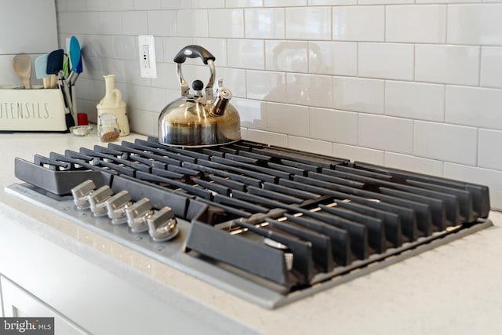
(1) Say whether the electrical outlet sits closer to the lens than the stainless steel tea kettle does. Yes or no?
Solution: No
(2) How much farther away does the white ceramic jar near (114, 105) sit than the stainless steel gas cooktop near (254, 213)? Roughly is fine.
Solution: About 0.9 meters
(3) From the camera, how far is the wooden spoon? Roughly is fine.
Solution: About 2.9 meters
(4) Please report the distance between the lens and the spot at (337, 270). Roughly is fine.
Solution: About 1.7 meters
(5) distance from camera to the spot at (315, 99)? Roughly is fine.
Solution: About 2.2 meters
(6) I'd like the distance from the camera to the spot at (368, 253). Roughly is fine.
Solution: About 1.7 meters
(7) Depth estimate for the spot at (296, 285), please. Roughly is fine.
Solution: About 1.6 meters
